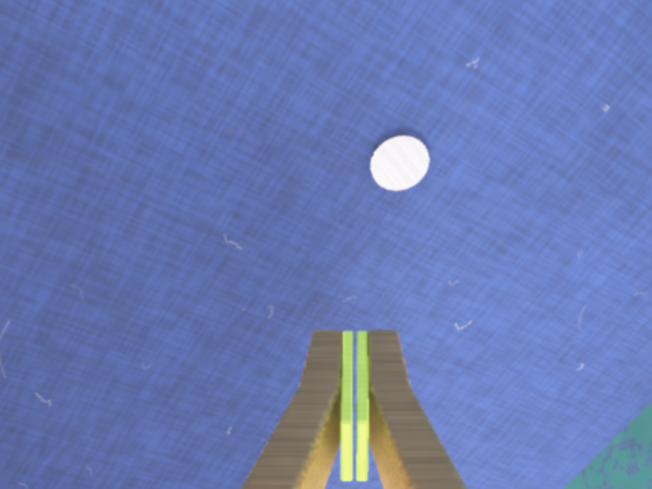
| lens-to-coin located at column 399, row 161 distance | 0.238 m |
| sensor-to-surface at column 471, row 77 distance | 0.228 m |
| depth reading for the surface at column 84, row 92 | 0.212 m |
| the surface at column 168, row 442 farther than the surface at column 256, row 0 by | 0.088 m |
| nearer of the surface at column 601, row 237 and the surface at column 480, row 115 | the surface at column 480, row 115 |
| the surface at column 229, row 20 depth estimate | 0.207 m |
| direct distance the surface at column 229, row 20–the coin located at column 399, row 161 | 0.071 m |
